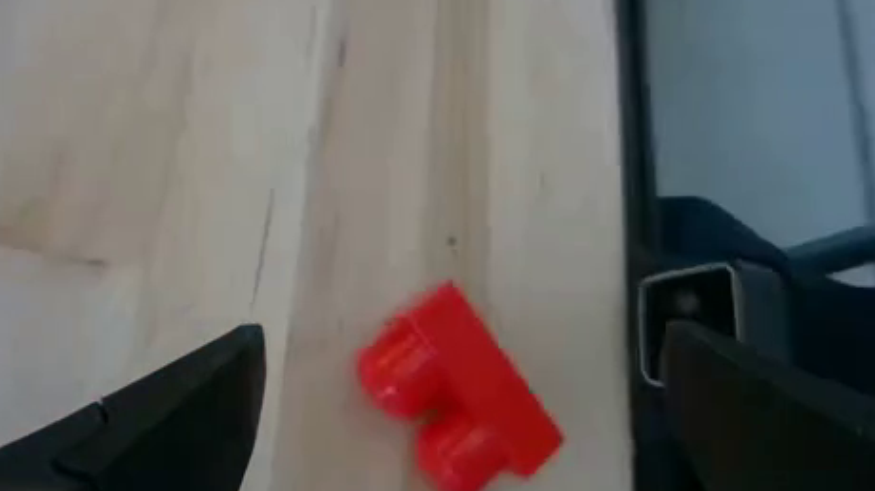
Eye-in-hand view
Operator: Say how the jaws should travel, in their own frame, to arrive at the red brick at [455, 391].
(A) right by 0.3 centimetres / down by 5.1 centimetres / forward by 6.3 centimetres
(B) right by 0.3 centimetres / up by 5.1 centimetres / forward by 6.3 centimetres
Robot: (A)
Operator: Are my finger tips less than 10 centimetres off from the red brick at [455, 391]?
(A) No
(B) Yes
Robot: (B)
